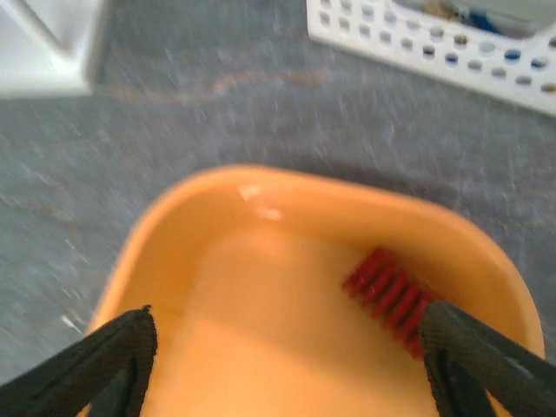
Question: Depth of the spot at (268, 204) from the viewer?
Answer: 16 cm

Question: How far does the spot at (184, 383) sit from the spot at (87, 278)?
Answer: 9 cm

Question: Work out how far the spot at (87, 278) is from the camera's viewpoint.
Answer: 20 cm

